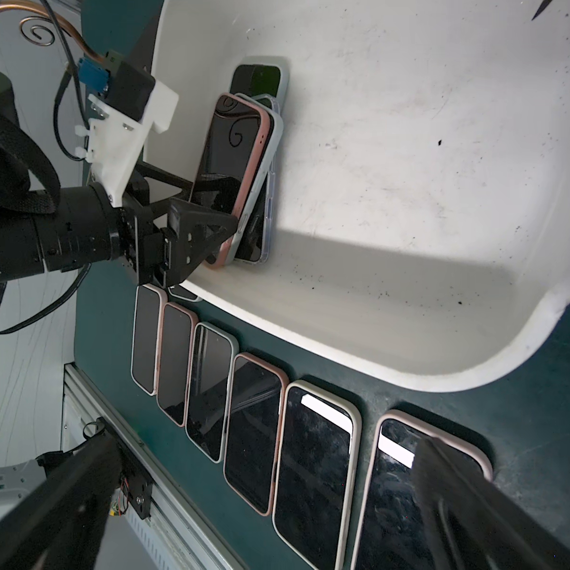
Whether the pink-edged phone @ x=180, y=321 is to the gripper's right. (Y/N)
N
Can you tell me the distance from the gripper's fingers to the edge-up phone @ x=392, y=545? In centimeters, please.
The edge-up phone @ x=392, y=545 is 23.3 centimeters away.
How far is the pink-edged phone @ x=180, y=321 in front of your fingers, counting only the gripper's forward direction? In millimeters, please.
It's 298 millimeters.
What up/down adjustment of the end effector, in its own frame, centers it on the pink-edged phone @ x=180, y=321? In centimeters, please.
Move 15.3 centimeters down.
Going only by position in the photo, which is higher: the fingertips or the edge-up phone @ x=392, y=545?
In the photo, the fingertips appear higher than the edge-up phone @ x=392, y=545.
